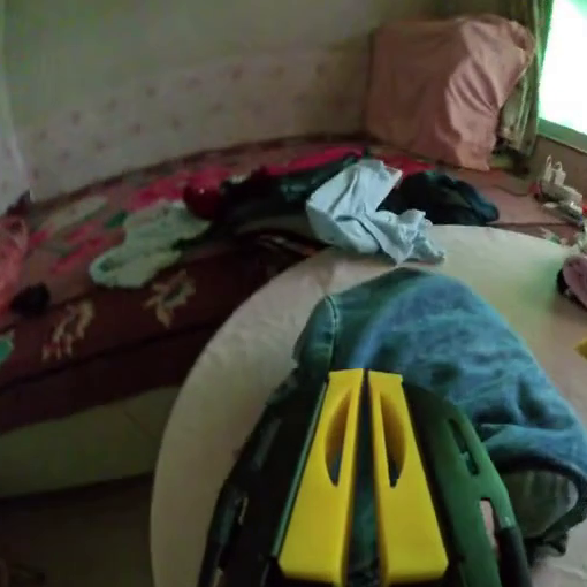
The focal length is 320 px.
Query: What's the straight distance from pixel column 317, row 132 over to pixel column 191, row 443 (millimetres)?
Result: 2470
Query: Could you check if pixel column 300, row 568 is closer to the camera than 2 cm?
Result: No
